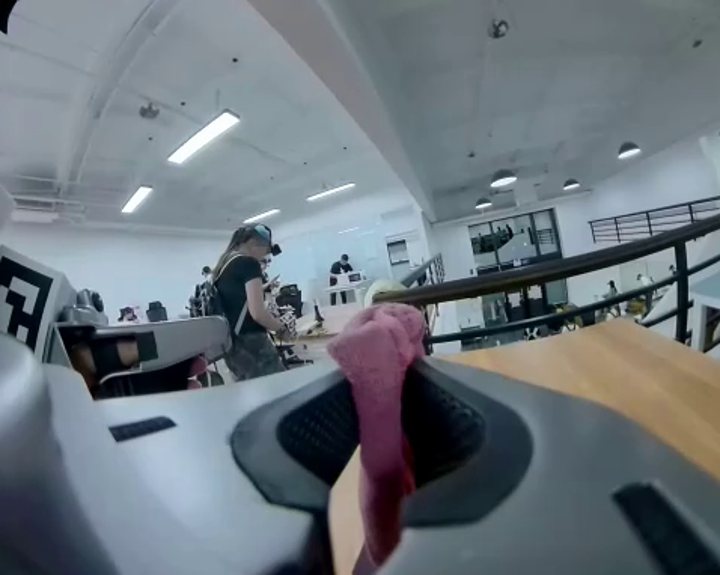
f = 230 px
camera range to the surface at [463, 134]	3.3 m
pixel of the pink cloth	[380, 423]
